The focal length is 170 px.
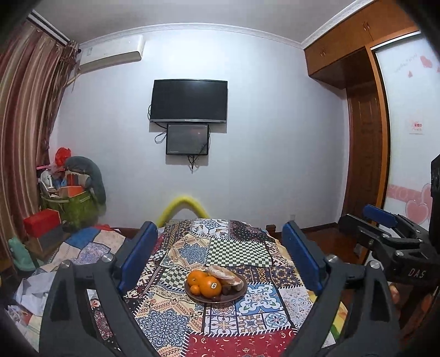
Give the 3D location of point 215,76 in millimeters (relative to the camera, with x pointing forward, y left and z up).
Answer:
(1518, 54, 1022)

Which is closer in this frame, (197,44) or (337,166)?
(197,44)

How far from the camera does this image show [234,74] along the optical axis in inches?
60.66

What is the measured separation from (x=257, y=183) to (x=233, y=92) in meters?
0.977

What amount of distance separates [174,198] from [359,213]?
223.8cm

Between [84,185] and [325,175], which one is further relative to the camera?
[325,175]

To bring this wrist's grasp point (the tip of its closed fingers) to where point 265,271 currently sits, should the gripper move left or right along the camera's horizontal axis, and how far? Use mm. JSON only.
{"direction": "right", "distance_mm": 161}

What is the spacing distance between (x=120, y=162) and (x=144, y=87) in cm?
80.6

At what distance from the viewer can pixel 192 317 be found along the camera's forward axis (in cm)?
31.3

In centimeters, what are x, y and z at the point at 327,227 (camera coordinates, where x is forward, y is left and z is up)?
(202.8, -155.3, -74.4)

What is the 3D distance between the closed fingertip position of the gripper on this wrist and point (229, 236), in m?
0.711

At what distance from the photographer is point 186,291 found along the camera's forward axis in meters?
0.402

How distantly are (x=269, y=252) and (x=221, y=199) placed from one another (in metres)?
1.057

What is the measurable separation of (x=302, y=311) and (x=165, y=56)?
214.2 centimetres

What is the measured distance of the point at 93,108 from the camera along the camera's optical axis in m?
1.355

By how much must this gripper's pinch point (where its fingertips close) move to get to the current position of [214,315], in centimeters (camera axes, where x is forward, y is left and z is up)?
(19.5, 1.6, -32.3)

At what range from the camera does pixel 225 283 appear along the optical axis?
418 millimetres

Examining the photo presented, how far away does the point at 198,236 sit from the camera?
757 millimetres

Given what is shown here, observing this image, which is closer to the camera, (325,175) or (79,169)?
(79,169)

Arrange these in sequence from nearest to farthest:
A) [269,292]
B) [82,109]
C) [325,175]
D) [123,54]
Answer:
[269,292] → [123,54] → [82,109] → [325,175]

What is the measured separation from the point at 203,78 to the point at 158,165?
39.00 inches

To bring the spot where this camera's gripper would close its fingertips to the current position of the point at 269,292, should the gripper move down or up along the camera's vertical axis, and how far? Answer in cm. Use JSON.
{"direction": "down", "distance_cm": 31.4}

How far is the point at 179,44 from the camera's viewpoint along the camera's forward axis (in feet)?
4.569

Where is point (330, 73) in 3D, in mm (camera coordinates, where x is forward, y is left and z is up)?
(1396, -1293, 1226)

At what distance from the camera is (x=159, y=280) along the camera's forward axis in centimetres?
44.8

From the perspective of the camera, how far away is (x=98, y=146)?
4.674 ft

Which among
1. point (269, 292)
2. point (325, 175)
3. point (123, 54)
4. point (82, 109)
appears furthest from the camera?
point (325, 175)
